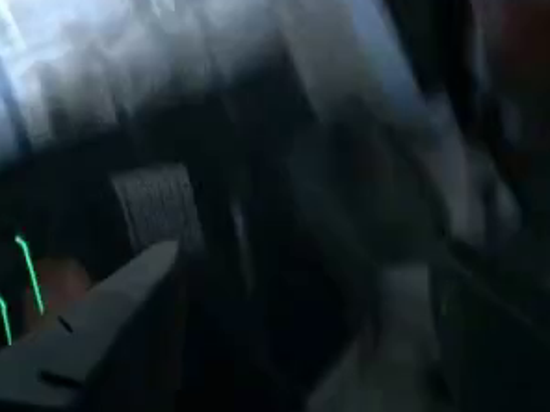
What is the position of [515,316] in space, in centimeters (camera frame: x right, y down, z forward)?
(3.0, 1.4, 7.8)

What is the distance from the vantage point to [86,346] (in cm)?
6.8

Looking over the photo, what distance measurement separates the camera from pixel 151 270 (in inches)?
3.67

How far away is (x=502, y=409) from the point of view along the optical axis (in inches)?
3.24

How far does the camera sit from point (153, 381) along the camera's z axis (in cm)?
8.6

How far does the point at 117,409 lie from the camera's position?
0.234ft

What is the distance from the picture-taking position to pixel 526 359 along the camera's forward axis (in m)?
0.076

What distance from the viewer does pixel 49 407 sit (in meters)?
0.056

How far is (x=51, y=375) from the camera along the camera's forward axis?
0.062 metres

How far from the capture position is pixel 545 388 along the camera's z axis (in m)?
0.072

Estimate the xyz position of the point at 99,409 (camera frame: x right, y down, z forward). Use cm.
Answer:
(-1.9, 2.2, 6.6)
